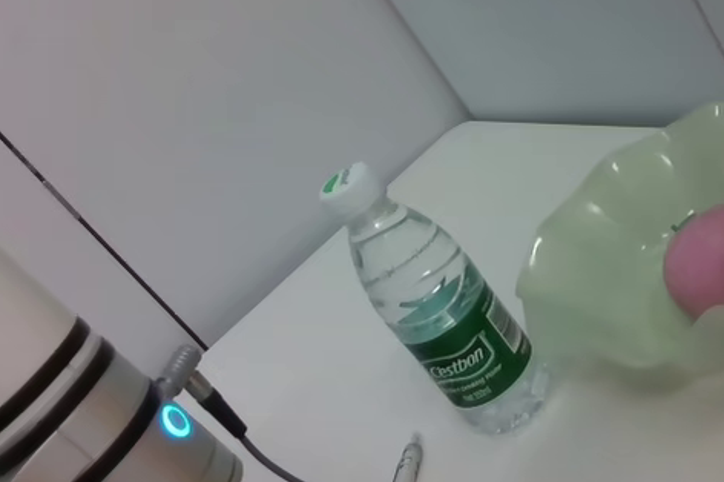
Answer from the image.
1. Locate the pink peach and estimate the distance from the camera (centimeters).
(709, 261), 47.6 cm
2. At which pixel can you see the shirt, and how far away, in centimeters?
Shirt not found.
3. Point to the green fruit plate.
(623, 270)
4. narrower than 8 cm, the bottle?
Yep.
